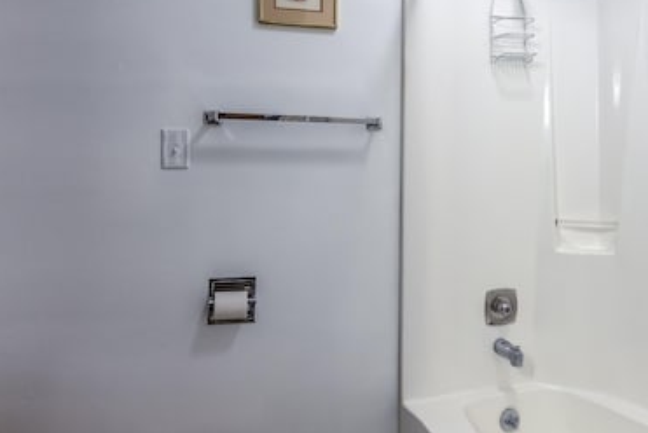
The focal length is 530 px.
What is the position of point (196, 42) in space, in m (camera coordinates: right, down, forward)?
(-0.42, -0.58, 1.76)

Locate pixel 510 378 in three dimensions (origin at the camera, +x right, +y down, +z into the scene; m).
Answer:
(0.74, 0.63, 2.05)

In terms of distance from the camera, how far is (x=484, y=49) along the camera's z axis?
76.3 inches

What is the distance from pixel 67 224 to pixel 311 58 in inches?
37.3

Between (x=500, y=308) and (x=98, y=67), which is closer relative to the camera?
(x=98, y=67)

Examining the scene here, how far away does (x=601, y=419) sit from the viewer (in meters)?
1.88

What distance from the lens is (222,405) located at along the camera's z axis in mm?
1901

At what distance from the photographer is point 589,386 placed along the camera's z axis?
2012 millimetres

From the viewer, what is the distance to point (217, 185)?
1820 millimetres

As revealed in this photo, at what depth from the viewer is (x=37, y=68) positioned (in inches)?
66.1

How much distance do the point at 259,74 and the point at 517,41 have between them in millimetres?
1013

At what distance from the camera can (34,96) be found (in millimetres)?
1689

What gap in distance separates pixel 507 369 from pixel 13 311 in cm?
171

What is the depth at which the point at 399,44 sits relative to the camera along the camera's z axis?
1895 millimetres

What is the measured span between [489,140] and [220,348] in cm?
123

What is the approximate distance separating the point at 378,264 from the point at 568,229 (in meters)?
0.78

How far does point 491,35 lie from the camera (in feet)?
6.34

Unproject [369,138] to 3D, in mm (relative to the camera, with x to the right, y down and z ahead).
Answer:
(172, -289, 1907)

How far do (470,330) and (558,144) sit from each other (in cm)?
81
